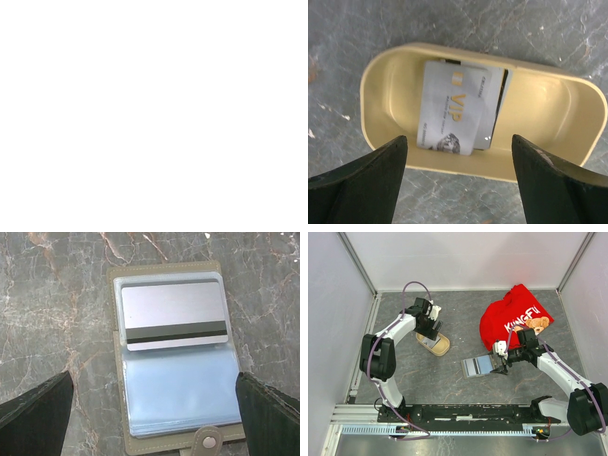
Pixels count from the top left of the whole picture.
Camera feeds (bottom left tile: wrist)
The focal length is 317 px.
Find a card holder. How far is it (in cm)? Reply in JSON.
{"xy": [177, 385], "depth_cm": 25.1}
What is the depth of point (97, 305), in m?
0.27
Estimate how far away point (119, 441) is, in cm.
24.8
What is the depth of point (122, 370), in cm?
25.2
